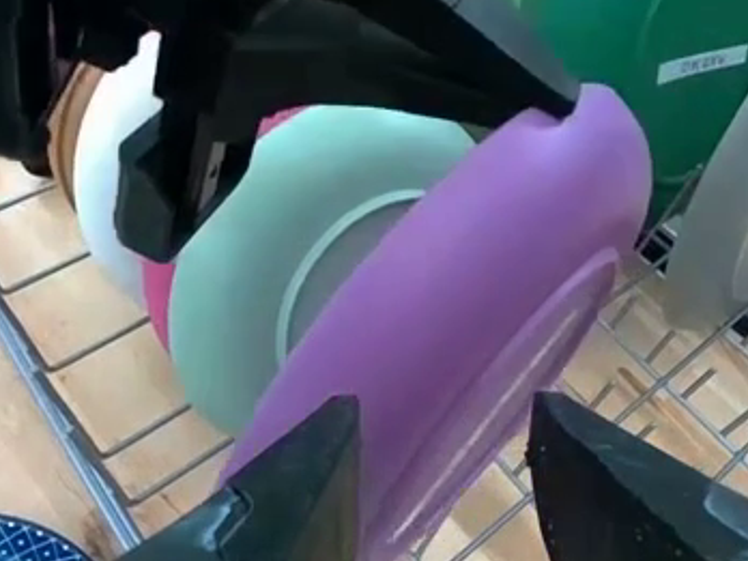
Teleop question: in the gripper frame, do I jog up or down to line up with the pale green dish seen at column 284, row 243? down
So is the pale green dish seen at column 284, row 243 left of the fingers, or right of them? left
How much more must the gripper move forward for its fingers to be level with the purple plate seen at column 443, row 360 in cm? 2.6 cm
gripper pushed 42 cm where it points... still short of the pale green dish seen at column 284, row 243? no
